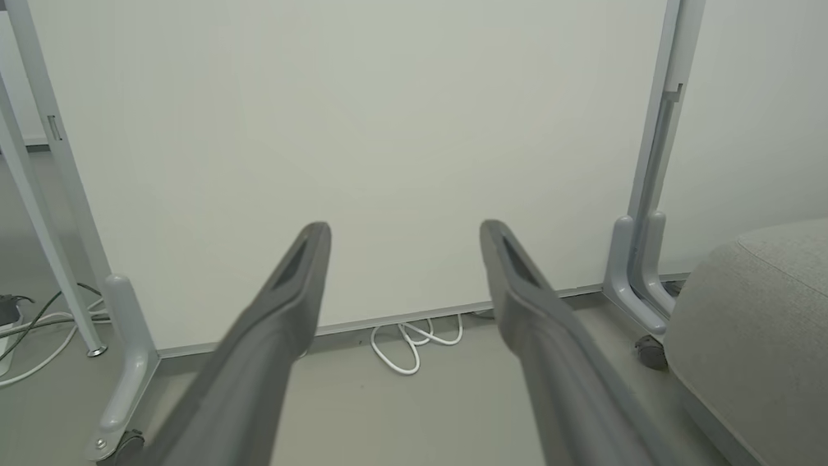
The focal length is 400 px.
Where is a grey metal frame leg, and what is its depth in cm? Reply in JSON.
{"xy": [121, 301], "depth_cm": 68.0}
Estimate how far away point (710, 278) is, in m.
0.560
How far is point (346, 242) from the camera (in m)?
0.730
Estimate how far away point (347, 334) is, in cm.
88.7
